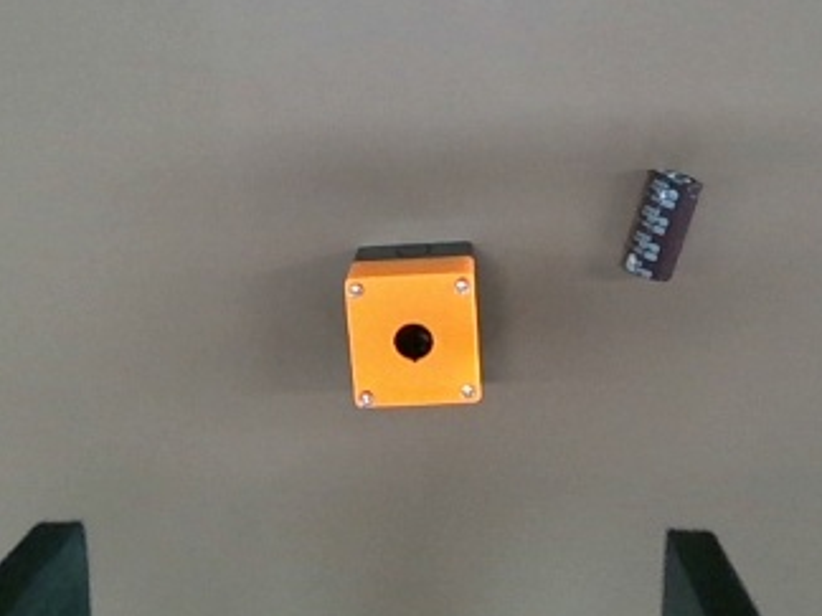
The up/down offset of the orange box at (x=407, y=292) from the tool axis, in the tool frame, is 1.5 in down.
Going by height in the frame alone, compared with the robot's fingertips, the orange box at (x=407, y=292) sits higher.
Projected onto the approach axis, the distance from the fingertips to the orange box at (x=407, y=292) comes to 15.0 in.
